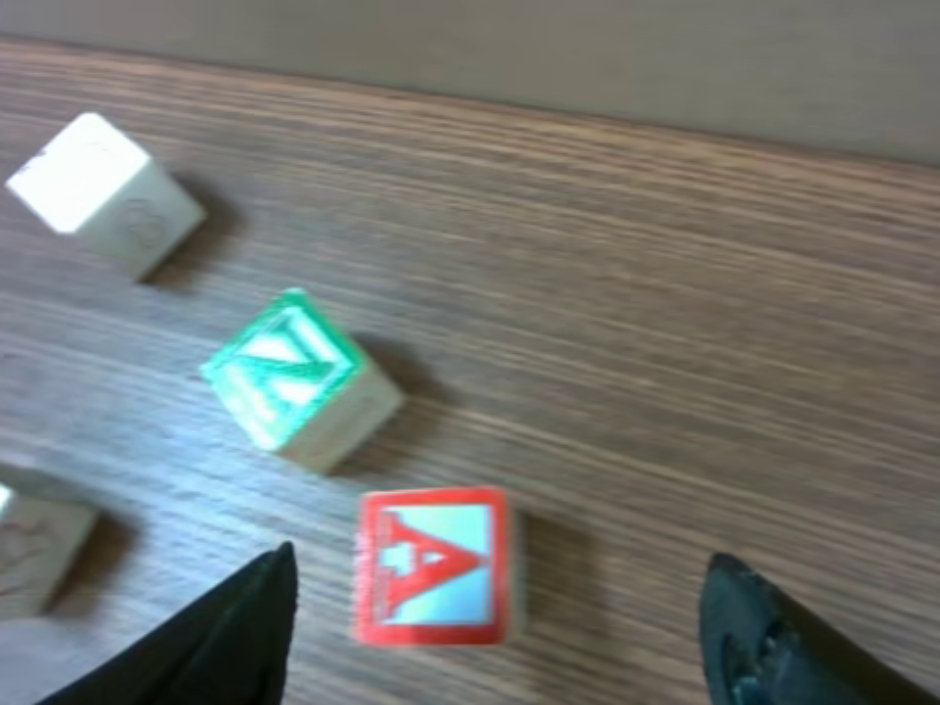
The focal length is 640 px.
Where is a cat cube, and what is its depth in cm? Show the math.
Position in the image: (437, 588)
Edges: (438, 488), (438, 645)
Apparent span = 645 - 488 = 157 px
Actual span ~ 2.9 cm
Distance = focal length * actual span / apparent span = 640 * 2.9 / 157 = 11.8 cm
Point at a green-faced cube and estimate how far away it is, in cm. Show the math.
Position in the image: (306, 392)
Edges: (245, 327), (355, 447)
Apparent span = sqrt((355 - 245)**2 + (447 - 327)**2) = 163 px
Actual span ~ 4.0 cm
Distance = focal length * actual span / apparent span = 640 * 4.0 / 163 = 15.7 cm
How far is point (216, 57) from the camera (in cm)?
22.3
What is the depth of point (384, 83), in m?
0.211
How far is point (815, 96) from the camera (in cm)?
16.7
